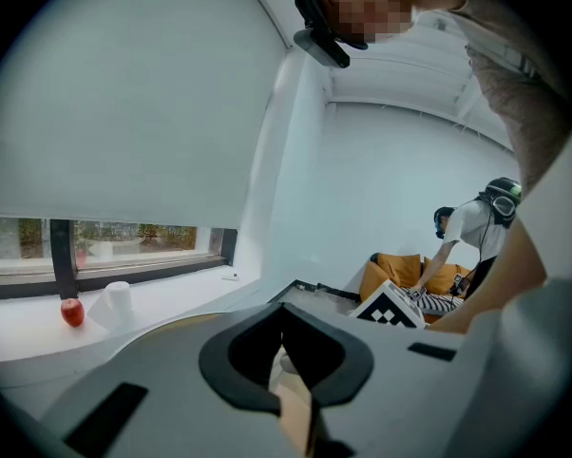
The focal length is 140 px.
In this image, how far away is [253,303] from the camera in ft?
2.934

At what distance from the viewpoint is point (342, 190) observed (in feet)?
5.671

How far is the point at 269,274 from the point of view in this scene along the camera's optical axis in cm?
102.3

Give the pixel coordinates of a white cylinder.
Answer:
[118, 297]

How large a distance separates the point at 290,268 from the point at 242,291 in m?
0.757

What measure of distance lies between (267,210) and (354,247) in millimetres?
1274

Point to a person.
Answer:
(477, 229)

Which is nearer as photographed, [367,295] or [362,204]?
[367,295]

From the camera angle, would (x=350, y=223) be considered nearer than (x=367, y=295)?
No

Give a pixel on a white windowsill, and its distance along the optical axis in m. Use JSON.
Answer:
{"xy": [187, 284], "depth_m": 0.593}

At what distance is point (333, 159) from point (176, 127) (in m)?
1.796

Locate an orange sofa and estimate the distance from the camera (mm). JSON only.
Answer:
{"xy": [406, 273], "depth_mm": 1241}

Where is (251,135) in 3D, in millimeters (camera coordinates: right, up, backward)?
(-224, 619, -842)

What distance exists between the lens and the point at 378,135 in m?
1.570

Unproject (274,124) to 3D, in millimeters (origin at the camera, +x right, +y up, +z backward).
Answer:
(-81, 757, -907)

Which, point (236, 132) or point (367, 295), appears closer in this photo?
point (236, 132)

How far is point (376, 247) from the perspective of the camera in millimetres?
1568

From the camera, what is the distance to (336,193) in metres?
1.751

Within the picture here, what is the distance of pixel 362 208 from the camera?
1.644 metres

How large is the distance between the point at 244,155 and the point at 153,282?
864 mm

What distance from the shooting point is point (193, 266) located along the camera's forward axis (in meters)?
0.736

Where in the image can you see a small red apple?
(71, 313)
